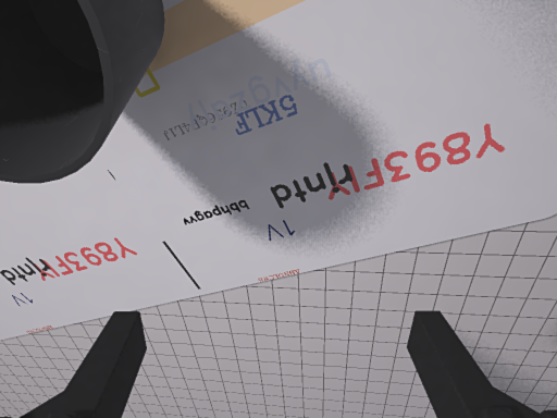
farther one between pixel [48, 75] and pixel [59, 268]: Pixel [59, 268]
nearest pick (pixel [481, 121], pixel [386, 413]): Pixel [481, 121]
pixel [336, 164] → the cup @ [69, 78] length: 13.8 centimeters
distance from pixel [59, 268] to pixel [289, 33]: 23.9 centimeters
range to the cup @ [69, 78]: 17.5 centimeters
